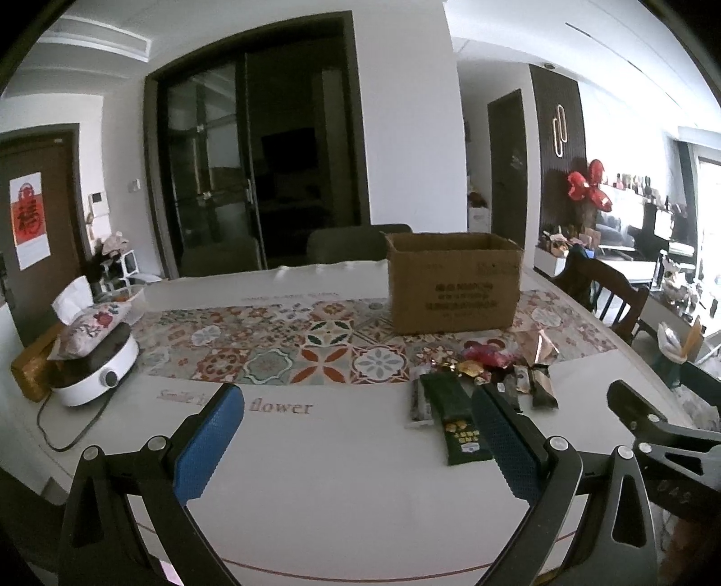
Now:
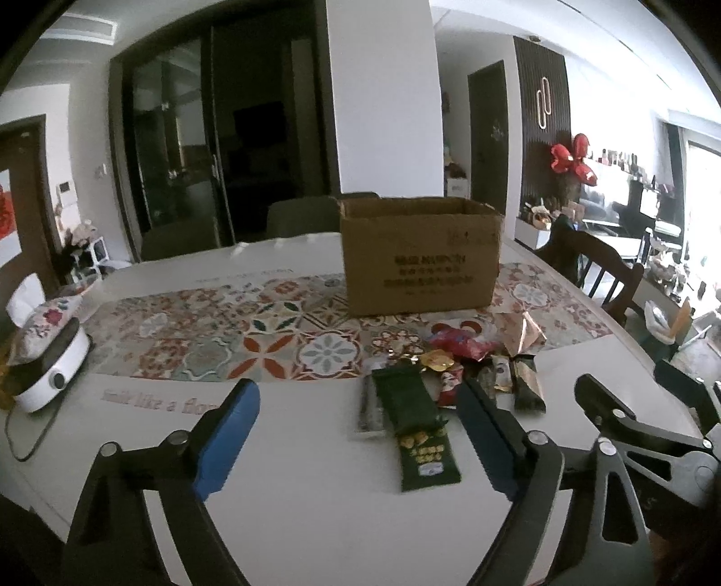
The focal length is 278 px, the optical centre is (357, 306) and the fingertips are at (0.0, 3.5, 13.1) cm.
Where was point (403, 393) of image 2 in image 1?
[447, 392]
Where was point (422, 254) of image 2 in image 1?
[457, 283]
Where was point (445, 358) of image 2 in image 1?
[477, 366]
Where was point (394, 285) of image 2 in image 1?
[434, 308]
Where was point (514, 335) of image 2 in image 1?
[532, 349]
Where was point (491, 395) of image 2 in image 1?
[514, 395]
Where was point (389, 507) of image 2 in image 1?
[439, 477]
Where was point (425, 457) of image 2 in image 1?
[465, 439]
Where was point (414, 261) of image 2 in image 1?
[450, 288]
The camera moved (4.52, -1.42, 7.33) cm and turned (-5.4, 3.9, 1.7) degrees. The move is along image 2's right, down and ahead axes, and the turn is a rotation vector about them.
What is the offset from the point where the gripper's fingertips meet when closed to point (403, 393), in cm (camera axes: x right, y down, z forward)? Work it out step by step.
Match in image 1: (447, 392)
Lens distortion: too large to triangulate
Estimated depth ≈ 26.2 cm
Right of the camera ≈ 4.6 cm
Down from the camera ≈ 8.6 cm
From the fingertips = (right, down, depth) − fingertips = (4.6, 8.6, 26.2) − (0.0, 3.5, 13.1) = (4.6, 5.1, 13.1) cm
Is that point where the fingertips would close? no
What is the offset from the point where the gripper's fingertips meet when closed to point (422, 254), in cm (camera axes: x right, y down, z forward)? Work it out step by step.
Match in image 1: (457, 283)
Lens distortion: too large to triangulate
Estimated depth ≈ 36.0 cm
Right of the camera ≈ 8.7 cm
Down from the camera ≈ -6.9 cm
From the fingertips = (right, down, depth) − fingertips = (8.7, -6.9, 36.0) − (0.0, 3.5, 13.1) = (8.7, -10.4, 22.9) cm
Is that point where the fingertips would close? no
